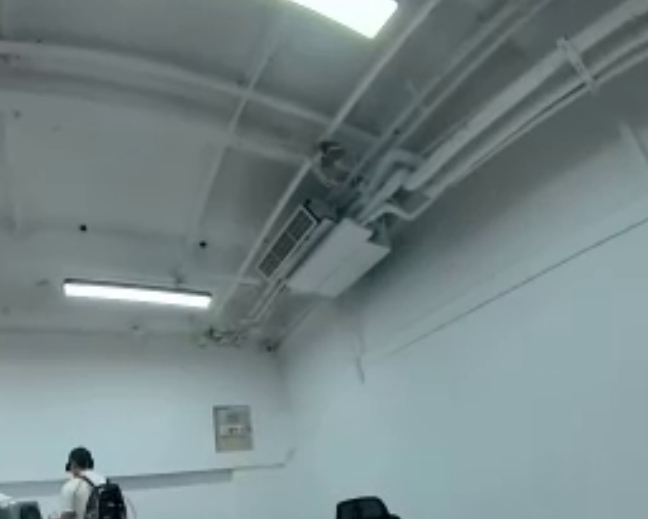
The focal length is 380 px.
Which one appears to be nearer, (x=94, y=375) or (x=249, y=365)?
(x=94, y=375)

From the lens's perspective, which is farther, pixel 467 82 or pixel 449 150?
pixel 467 82

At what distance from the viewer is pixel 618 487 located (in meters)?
1.264

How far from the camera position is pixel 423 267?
2991 millimetres

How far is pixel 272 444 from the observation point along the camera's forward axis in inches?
171.51

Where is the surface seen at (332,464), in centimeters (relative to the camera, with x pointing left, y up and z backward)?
(-5.2, -201.5, -344.9)

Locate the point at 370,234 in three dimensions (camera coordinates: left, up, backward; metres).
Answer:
(-0.336, 0.190, -2.903)

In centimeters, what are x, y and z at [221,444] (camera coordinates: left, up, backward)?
(127.5, -207.5, -411.1)

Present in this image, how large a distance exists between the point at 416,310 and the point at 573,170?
1481mm

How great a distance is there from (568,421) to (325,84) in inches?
100.24

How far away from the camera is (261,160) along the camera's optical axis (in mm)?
3117

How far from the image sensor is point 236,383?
4599mm

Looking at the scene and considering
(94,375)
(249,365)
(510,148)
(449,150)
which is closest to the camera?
(449,150)

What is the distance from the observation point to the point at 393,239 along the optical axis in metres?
3.449

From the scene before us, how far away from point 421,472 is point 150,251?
122.45 inches

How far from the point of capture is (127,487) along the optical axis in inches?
135.63

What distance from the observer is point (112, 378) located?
4008 millimetres

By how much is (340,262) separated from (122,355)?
9.296ft

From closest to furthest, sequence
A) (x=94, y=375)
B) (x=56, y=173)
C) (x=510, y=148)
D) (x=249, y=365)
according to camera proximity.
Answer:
(x=510, y=148) → (x=56, y=173) → (x=94, y=375) → (x=249, y=365)

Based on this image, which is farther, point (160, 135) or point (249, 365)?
point (249, 365)

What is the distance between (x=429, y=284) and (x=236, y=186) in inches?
67.40

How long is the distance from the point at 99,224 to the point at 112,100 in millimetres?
1324

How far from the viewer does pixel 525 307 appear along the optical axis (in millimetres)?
2091
